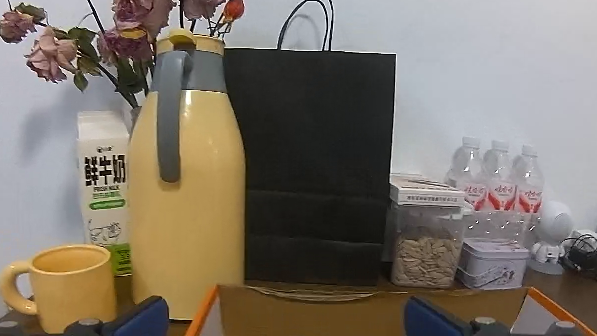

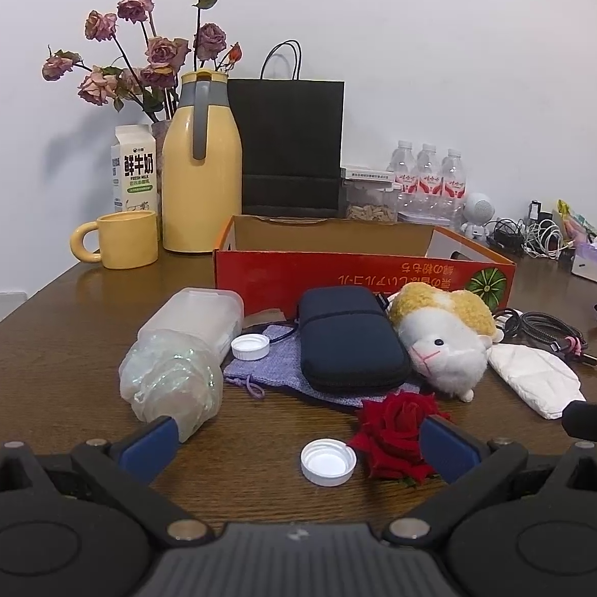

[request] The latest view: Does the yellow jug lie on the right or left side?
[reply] left
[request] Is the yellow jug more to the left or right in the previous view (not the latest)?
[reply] left
